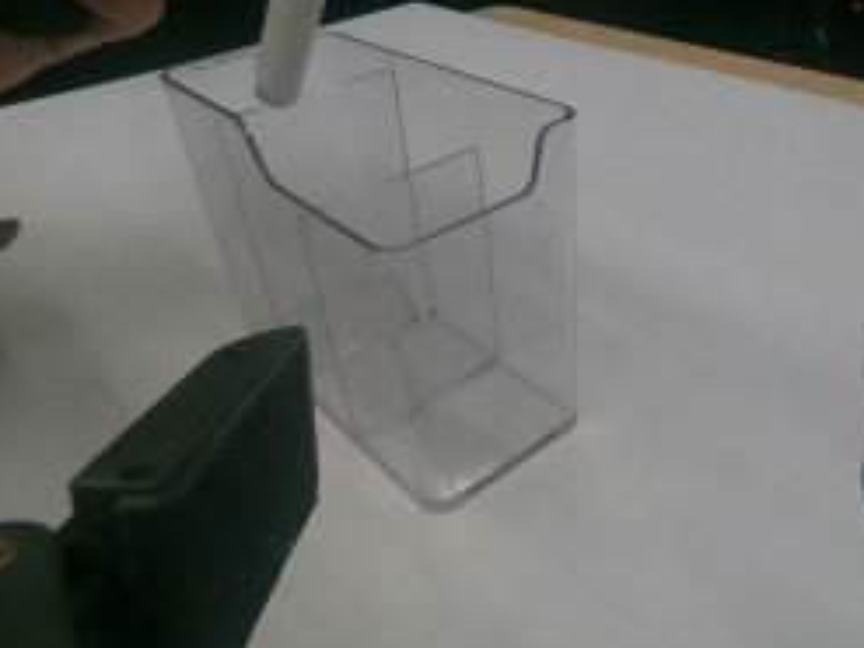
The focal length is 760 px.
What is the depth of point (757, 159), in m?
0.40
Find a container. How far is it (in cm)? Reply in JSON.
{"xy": [386, 190], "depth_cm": 21.9}
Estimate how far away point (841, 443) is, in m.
0.23
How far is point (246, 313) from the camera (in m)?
0.27
